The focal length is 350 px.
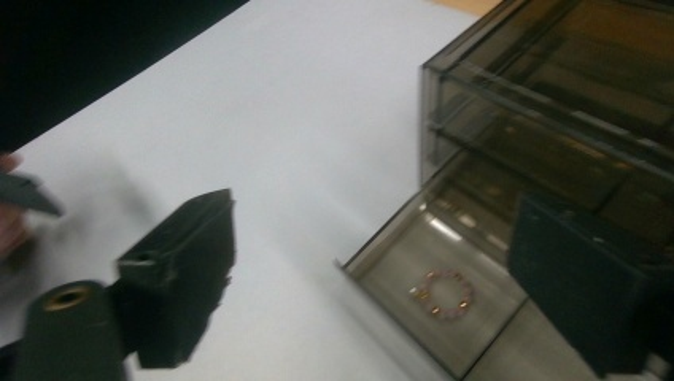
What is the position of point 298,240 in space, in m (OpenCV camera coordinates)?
(-0.025, 0.033, 0.228)

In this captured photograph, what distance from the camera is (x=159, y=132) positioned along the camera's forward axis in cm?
31.8

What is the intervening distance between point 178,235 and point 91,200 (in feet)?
0.935

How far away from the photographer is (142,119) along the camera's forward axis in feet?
1.099

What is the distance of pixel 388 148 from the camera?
0.831 ft

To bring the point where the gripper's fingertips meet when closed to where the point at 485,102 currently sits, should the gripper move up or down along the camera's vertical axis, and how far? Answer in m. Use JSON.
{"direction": "up", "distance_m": 0.041}

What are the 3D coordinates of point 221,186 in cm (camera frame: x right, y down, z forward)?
(-8.9, -0.3, 26.7)

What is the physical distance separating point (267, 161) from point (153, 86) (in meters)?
0.188

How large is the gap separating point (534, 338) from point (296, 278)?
13.2 centimetres

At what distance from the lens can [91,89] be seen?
0.404m

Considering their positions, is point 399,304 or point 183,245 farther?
point 399,304

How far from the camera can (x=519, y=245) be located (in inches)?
3.72

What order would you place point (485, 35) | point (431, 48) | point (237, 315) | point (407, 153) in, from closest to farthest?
1. point (485, 35)
2. point (237, 315)
3. point (407, 153)
4. point (431, 48)

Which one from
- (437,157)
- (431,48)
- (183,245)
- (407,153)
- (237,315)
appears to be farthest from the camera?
(431,48)

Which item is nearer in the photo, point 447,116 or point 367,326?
point 447,116

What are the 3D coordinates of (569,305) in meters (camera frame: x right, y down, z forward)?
(0.054, 0.027, 0.079)

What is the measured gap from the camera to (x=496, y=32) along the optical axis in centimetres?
15.7

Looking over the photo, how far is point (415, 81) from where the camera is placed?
284mm

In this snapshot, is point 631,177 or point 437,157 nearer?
point 631,177

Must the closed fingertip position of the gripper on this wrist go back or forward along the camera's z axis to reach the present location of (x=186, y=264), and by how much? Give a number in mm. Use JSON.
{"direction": "back", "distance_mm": 48}

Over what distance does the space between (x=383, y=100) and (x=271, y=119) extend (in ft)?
0.317

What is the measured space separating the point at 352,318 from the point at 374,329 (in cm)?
1.4

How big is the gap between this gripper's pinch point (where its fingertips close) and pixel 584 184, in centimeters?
8.3

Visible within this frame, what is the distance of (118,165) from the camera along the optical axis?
306 mm

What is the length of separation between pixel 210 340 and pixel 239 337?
0.059 feet

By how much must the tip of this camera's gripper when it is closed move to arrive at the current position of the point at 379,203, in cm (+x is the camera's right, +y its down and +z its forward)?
(2.0, 0.3, 11.8)

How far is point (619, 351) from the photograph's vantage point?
0.068 meters
